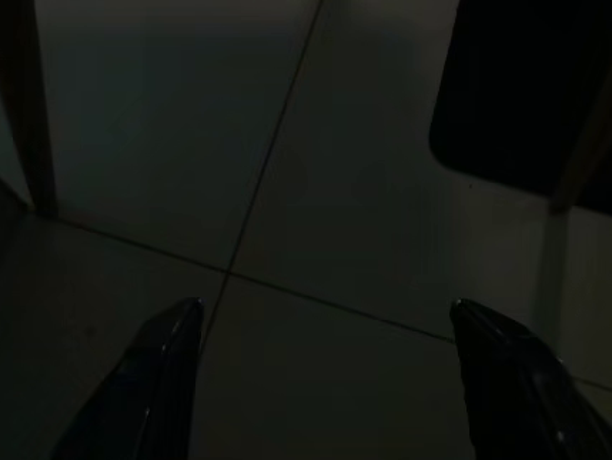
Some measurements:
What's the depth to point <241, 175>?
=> 80.7cm.
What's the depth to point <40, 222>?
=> 76.6cm.
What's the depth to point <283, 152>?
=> 82.5cm.
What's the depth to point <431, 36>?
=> 90.3cm.
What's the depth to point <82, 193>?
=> 77.7cm.
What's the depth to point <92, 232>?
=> 76.3cm.
